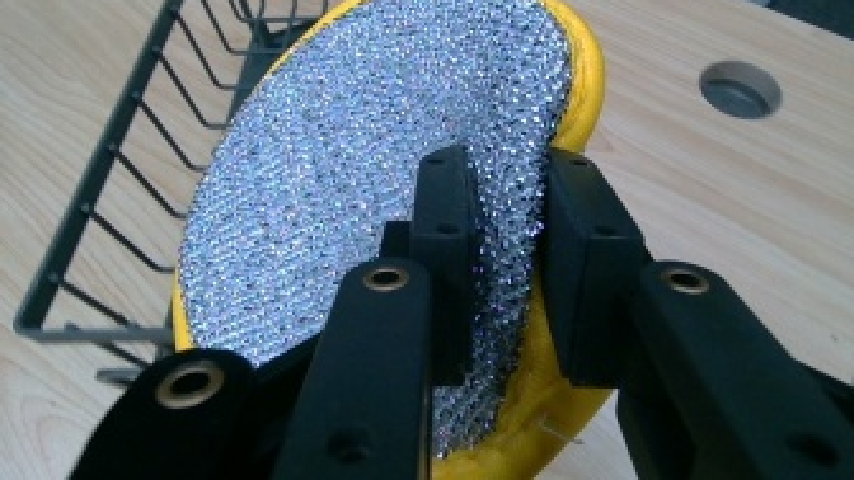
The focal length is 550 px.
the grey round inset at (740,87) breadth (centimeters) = 5.1
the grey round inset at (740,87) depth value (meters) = 0.367
